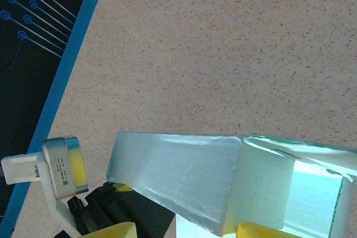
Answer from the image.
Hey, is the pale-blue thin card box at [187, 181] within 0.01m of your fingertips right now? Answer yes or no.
no
